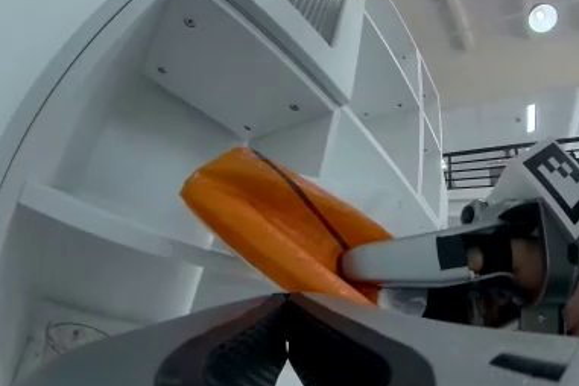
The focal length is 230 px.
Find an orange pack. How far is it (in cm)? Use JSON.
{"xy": [277, 224], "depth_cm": 15.3}
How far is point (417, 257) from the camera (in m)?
0.117
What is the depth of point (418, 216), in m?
0.680
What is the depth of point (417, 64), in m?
0.740
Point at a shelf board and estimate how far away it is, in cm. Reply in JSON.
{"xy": [98, 221], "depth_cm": 13.2}
